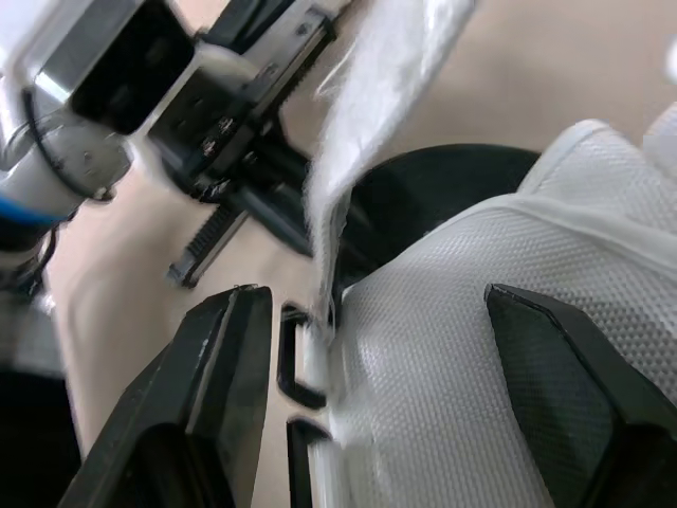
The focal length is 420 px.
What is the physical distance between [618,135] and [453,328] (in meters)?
0.068

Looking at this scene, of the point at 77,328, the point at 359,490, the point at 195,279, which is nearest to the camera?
the point at 359,490

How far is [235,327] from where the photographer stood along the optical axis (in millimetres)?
71

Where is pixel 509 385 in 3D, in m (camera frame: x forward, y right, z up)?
(0.088, 0.036, -0.027)

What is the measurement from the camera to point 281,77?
0.504 feet

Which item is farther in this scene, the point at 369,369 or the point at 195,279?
the point at 195,279

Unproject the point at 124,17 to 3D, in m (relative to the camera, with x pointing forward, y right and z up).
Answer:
(0.116, -0.061, 0.068)

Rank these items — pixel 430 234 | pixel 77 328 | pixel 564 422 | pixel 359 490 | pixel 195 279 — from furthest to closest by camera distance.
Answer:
pixel 77 328, pixel 195 279, pixel 430 234, pixel 359 490, pixel 564 422

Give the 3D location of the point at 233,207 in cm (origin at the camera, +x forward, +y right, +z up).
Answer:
(17.9, -4.6, 2.1)

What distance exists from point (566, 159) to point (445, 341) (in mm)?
60

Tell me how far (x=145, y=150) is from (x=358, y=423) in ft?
0.426

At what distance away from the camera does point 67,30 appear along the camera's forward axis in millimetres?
119

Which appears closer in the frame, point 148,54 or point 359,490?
point 359,490

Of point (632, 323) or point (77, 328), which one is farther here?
point (77, 328)

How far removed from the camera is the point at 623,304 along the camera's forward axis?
0.087 metres

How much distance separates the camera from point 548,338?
0.237 feet

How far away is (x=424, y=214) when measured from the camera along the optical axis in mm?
137

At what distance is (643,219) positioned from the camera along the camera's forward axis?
3.57 inches

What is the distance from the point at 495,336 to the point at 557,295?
17mm

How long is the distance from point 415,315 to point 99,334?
0.848 feet

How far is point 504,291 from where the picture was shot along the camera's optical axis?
89mm

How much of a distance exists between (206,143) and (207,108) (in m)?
0.014

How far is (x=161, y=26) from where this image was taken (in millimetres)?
126
